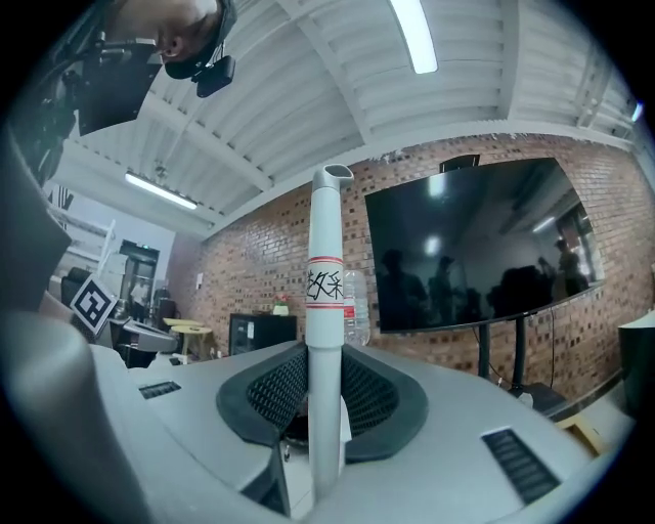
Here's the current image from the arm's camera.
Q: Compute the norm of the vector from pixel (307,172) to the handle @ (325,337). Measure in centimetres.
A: 211.0 cm.
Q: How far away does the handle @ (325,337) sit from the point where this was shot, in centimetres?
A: 8.2 cm.
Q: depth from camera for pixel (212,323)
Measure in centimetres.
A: 205.1 cm.
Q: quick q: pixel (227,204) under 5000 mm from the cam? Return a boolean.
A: True
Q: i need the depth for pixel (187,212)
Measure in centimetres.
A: 253.0 cm.
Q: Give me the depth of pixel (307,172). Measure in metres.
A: 1.816 m.
